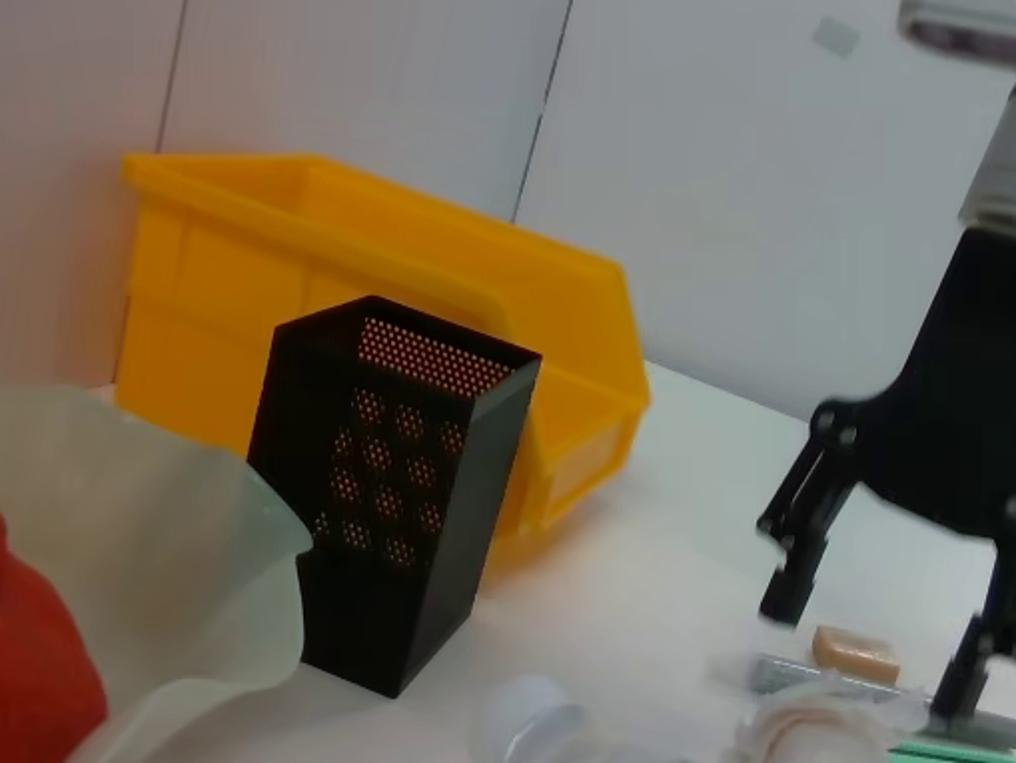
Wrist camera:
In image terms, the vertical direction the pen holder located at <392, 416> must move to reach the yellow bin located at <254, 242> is up.
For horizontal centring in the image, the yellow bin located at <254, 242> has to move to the right.
